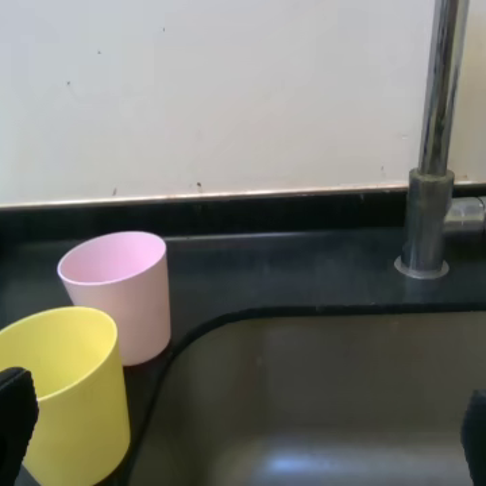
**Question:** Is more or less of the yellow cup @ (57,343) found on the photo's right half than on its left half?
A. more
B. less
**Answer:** B. less

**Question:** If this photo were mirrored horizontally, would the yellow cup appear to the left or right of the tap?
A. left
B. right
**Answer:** B. right

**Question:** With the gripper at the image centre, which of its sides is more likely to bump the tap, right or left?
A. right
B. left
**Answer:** A. right

